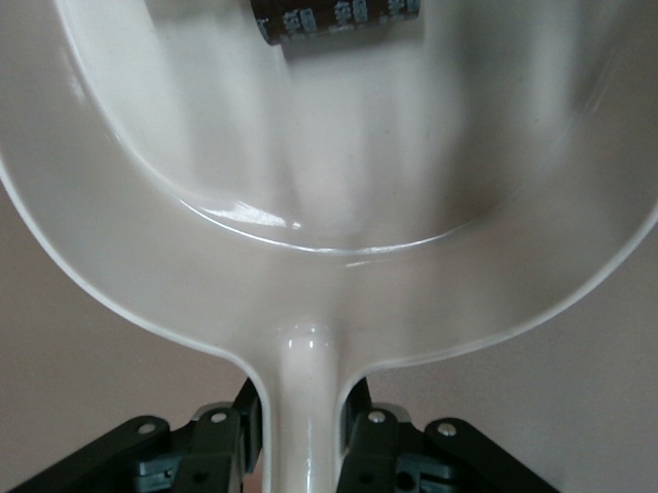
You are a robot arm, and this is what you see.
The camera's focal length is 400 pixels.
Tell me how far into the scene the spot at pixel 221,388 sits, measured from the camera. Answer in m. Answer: 0.242 m
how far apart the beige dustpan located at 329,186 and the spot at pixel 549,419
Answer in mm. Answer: 194 mm
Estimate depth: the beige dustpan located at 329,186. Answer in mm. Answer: 166 mm
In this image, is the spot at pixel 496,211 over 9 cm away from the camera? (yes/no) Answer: Yes
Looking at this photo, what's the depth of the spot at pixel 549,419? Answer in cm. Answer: 23.5 cm
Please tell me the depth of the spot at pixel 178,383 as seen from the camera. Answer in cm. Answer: 24.2 cm
